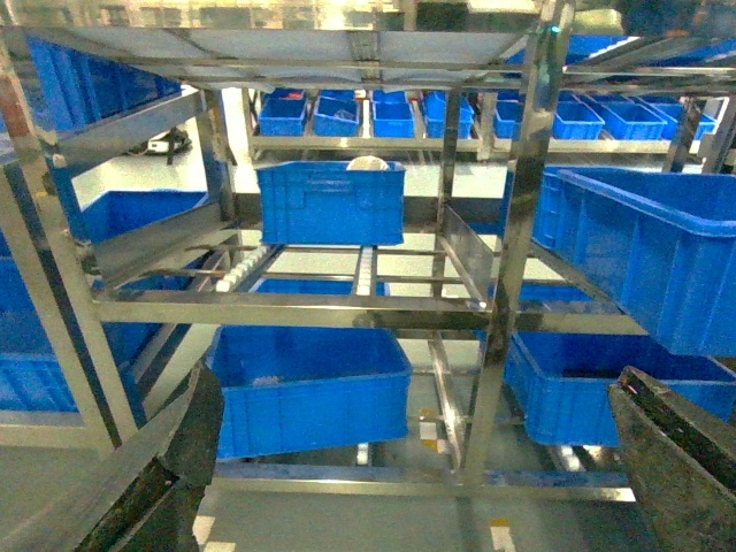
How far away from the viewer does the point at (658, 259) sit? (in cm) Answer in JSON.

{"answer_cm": 58.6}

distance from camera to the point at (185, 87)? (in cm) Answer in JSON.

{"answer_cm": 116.7}

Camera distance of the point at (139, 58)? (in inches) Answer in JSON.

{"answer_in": 29.2}

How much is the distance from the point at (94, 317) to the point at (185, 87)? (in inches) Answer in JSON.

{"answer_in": 28.2}

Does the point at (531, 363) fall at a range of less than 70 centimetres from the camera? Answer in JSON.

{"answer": false}

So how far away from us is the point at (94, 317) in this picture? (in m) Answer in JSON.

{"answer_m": 0.713}

